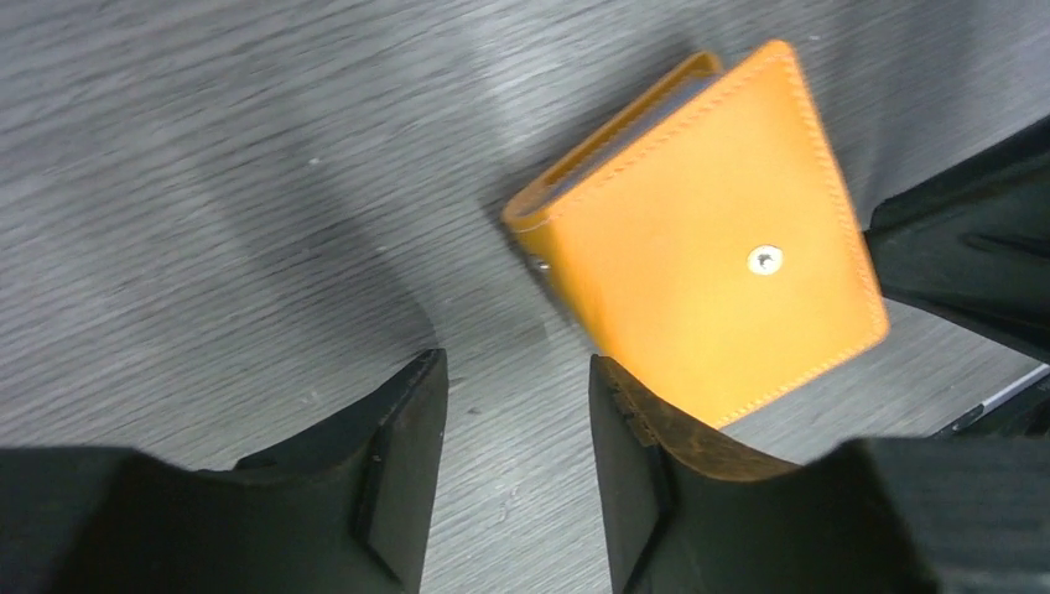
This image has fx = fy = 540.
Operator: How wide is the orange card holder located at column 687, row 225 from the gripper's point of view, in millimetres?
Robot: Around 77 millimetres, I'd say.
